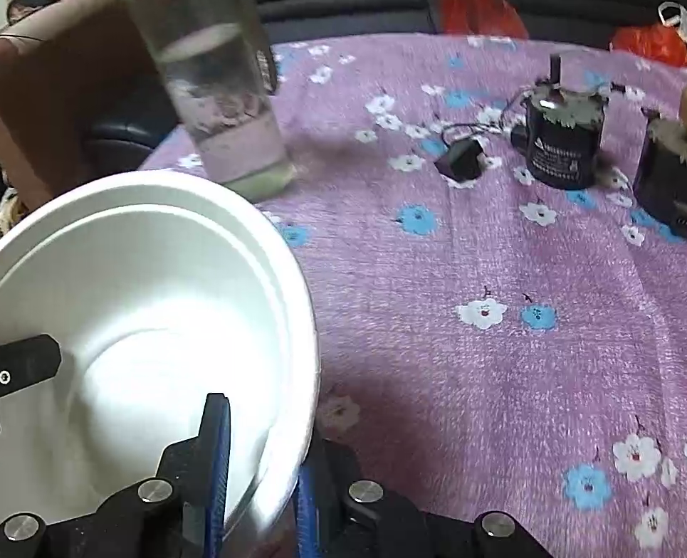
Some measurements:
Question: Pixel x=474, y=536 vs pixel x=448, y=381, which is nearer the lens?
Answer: pixel x=474, y=536

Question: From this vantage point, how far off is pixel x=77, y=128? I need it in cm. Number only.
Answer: 108.3

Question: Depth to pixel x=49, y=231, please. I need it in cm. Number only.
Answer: 14.0

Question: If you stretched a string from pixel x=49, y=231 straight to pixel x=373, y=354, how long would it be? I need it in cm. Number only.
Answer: 16.5

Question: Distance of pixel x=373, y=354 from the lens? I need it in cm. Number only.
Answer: 22.6

